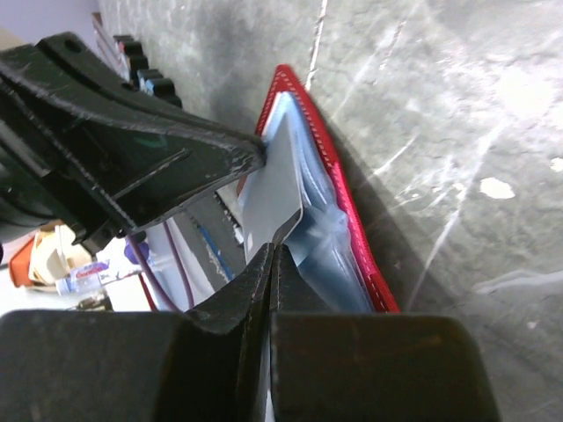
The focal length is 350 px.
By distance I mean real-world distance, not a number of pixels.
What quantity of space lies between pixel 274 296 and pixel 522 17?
86 millimetres

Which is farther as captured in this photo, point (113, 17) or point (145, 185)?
point (113, 17)

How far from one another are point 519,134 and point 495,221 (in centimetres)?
2.4

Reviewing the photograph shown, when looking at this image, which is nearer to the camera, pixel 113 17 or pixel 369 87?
pixel 369 87

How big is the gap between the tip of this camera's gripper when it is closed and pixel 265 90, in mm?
82

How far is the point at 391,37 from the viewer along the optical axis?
0.105 metres

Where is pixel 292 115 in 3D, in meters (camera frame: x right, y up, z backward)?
(0.002, 0.040, -0.146)

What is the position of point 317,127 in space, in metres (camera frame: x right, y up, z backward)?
(0.012, 0.033, -0.138)

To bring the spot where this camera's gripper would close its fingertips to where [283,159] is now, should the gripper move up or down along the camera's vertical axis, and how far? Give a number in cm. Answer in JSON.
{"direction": "up", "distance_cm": 4.1}

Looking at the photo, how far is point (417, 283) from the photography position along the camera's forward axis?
0.402 ft

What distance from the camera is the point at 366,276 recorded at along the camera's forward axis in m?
0.124

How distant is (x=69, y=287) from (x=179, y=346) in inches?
30.95

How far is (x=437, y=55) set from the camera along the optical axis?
94 millimetres

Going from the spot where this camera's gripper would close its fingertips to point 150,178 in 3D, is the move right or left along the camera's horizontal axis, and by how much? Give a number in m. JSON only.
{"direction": "left", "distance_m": 0.067}

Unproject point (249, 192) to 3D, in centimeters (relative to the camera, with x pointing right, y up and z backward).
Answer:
(-2.3, 1.0, -20.8)

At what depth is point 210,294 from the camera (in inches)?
14.71

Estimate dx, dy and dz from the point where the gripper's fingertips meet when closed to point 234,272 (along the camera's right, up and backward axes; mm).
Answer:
(-40, -35, -141)

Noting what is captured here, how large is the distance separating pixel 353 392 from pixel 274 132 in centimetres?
14.4

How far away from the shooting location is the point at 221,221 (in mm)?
284

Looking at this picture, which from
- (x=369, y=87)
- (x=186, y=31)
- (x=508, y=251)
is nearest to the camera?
(x=508, y=251)

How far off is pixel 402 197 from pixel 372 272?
0.028 meters

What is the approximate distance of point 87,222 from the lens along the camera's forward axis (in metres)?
0.179

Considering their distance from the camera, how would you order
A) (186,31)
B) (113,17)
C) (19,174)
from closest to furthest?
(19,174) < (186,31) < (113,17)

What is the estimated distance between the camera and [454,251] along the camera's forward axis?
106 mm

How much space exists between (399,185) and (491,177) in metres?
0.031

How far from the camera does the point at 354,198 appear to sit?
13.9cm
